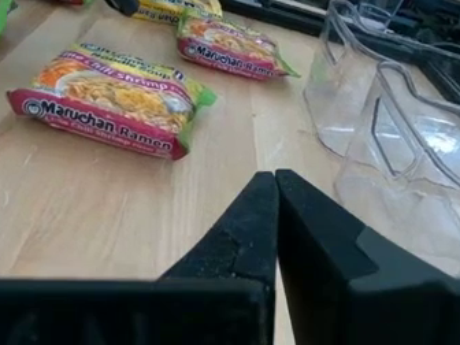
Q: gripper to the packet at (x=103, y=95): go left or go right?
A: left
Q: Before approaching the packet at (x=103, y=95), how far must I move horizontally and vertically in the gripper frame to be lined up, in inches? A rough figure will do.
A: 4 left, then 2 down
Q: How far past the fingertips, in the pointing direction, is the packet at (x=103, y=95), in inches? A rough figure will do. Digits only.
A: 8
